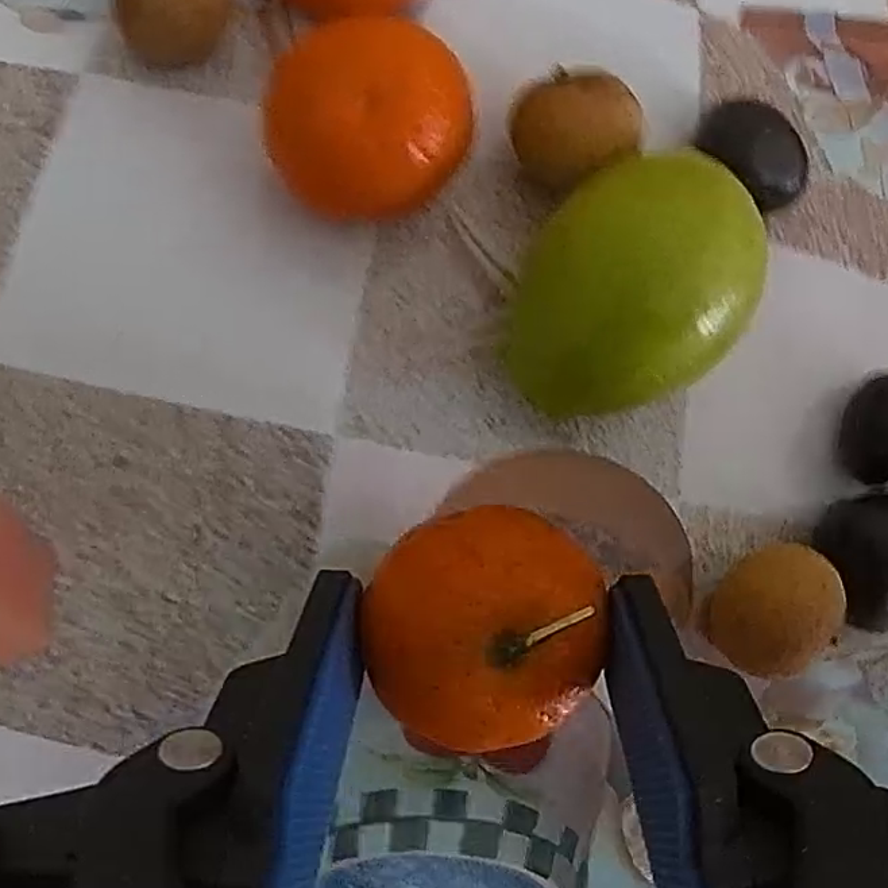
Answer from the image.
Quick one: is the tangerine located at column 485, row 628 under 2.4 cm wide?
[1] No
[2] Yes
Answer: 1
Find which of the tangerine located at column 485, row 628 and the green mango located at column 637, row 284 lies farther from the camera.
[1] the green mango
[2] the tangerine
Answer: 1
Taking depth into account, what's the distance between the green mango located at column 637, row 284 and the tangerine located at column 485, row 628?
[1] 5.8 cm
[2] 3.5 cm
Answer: 1
